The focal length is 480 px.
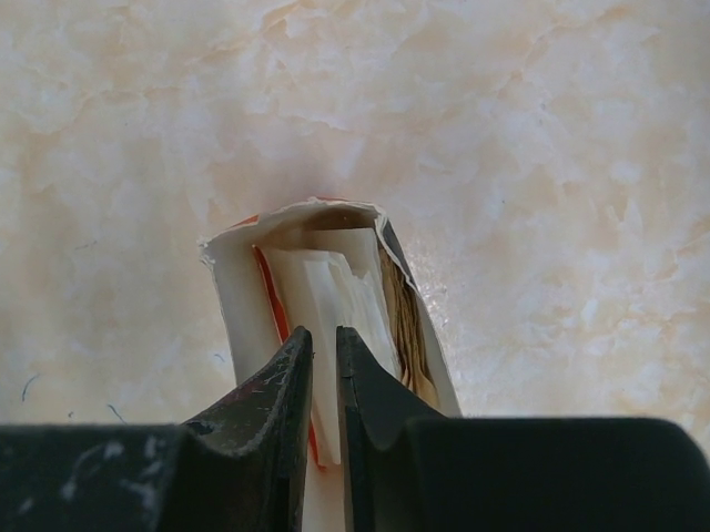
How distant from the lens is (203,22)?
0.819ft

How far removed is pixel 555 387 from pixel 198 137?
0.245 metres

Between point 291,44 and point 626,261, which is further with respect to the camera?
point 626,261

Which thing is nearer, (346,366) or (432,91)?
(346,366)

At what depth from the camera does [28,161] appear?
0.249 metres

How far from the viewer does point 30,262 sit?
0.253m

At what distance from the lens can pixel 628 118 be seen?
10.64 inches

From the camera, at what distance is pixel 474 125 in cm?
26.4

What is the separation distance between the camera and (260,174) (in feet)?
0.847

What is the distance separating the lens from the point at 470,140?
265 millimetres

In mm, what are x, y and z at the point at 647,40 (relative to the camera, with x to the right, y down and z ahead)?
(161, -124, 268)

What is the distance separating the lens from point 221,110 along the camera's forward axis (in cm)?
25.4

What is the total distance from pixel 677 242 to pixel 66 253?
342mm

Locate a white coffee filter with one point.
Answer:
(341,290)

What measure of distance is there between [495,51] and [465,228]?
3.82 inches

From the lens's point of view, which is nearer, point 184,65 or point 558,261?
point 184,65

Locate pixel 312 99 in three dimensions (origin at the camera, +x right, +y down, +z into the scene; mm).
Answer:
(-23, -89, 257)

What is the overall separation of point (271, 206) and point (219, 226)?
3.0 centimetres

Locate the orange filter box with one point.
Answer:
(240, 299)
